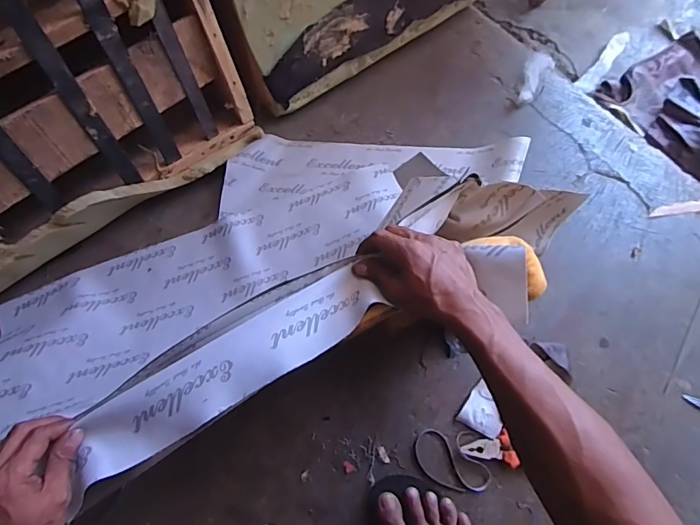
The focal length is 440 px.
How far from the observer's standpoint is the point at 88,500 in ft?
1.272

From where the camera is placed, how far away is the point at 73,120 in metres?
0.573

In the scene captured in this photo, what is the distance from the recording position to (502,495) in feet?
2.062

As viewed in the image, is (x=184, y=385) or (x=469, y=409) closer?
(x=184, y=385)

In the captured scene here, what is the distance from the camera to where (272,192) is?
29.68 inches

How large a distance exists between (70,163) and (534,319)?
2.414 ft

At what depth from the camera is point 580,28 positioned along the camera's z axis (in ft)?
3.753

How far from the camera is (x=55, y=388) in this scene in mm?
560

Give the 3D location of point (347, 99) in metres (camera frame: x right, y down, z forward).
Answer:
(-0.010, -0.304, 0.832)

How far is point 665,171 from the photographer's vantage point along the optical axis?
33.40 inches

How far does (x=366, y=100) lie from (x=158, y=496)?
737 millimetres

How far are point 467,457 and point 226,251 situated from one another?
0.467 m

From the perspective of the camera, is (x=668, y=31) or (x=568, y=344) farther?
(x=668, y=31)

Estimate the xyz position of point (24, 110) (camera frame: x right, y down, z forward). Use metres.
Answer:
(-0.429, -0.201, 0.531)

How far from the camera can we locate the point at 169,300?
664 millimetres

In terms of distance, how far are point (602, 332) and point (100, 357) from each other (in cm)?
75.6

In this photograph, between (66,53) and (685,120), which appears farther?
(685,120)

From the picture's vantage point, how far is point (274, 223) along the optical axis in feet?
2.405

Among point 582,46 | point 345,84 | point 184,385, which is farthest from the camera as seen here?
point 582,46

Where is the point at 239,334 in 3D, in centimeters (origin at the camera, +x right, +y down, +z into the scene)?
(-11.9, 7.7, 45.3)

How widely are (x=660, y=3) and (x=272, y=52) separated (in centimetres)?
104.7

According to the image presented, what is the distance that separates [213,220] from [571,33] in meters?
0.979

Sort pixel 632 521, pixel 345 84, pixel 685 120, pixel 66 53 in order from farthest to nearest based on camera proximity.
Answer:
pixel 685 120
pixel 345 84
pixel 66 53
pixel 632 521
